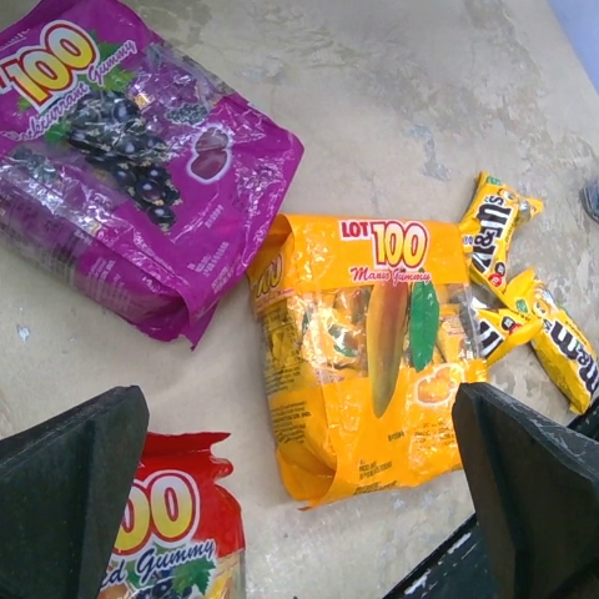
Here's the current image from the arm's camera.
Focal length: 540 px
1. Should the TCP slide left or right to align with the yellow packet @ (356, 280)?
Right
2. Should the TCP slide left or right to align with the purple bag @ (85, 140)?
Left
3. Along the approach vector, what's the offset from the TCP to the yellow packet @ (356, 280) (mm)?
Approximately 130 mm
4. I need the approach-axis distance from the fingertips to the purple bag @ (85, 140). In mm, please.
Approximately 158 mm
